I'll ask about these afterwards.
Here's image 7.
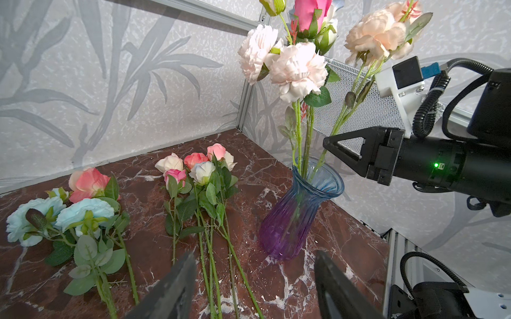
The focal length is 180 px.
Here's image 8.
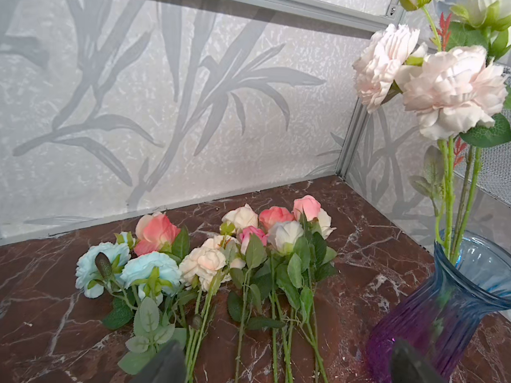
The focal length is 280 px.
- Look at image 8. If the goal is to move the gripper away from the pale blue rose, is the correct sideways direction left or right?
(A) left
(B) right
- B
